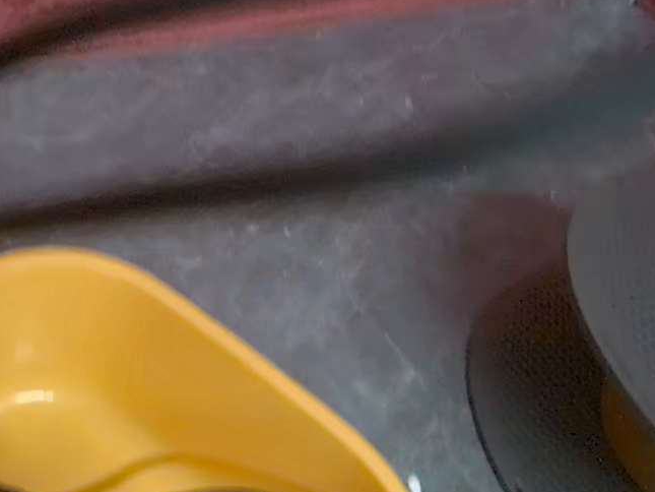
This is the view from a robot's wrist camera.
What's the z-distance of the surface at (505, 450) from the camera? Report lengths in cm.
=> 32.1 cm
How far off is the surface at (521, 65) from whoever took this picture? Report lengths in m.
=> 0.562 m
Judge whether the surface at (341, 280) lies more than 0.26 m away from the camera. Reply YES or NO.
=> YES
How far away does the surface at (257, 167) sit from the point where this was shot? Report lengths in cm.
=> 38.7 cm
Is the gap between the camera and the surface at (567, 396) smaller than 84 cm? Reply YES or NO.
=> YES
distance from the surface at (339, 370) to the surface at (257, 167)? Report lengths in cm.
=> 12.2 cm
